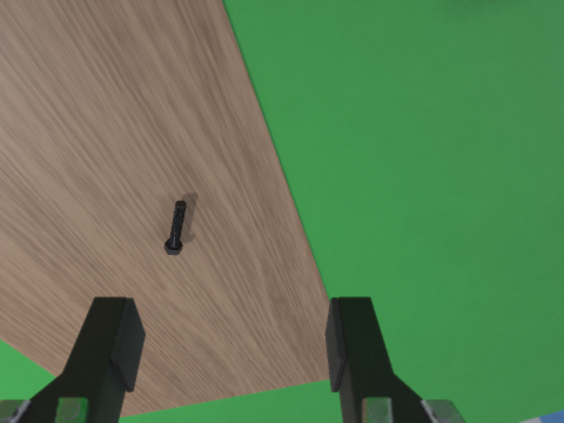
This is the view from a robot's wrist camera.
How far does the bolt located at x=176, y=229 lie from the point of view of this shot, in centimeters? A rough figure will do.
Approx. 25 cm.
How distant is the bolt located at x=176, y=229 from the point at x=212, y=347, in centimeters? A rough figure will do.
Approx. 15 cm.
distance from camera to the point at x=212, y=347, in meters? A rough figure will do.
Approx. 0.36 m.
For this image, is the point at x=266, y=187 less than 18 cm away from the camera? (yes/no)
No.
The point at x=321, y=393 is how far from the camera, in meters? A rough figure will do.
Approx. 0.44 m.
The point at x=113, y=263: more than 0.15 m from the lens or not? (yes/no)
Yes.
